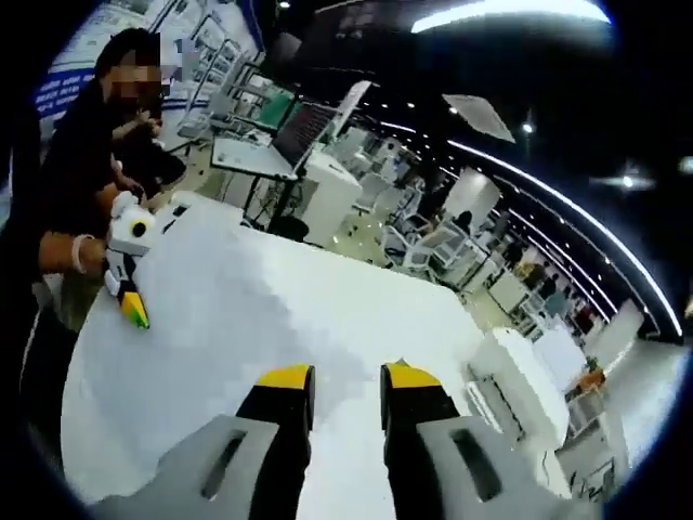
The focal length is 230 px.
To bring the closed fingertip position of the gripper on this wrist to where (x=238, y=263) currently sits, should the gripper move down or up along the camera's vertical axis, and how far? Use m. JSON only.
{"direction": "up", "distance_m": 0.054}

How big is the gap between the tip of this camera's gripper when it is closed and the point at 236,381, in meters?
0.242

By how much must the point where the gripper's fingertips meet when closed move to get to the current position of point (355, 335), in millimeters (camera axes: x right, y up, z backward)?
(6, -98, -342)

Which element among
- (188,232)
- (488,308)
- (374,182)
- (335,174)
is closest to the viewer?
(188,232)

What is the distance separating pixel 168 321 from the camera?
0.265 metres

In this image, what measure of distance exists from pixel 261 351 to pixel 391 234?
6.294 feet

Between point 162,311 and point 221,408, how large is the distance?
0.591 ft

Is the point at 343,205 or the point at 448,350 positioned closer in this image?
the point at 448,350

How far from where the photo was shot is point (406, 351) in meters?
0.502

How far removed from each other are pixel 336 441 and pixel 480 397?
411mm

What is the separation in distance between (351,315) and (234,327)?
26.8 cm

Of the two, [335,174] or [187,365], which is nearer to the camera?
[187,365]

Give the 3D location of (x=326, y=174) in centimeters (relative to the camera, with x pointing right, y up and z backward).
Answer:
(-17.9, 75.8, -184.9)

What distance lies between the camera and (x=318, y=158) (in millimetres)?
2258

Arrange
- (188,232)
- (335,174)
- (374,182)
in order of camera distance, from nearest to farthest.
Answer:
1. (188,232)
2. (335,174)
3. (374,182)

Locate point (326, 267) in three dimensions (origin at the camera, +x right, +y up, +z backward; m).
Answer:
(-0.058, -0.010, -0.633)

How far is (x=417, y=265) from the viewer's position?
6.931 feet

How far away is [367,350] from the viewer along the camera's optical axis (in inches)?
17.67

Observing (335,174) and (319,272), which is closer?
(319,272)

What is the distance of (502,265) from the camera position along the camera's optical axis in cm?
436.7

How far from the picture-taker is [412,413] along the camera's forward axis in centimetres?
6.5

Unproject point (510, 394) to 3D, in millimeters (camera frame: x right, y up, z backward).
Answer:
(446, -360, -425)

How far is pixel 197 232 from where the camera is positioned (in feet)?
1.492

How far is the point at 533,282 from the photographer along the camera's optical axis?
416.2cm

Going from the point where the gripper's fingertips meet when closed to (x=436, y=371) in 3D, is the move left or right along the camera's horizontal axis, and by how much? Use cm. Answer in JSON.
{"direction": "right", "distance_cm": 21.1}

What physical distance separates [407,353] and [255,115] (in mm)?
4877

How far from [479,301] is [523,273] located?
1894mm
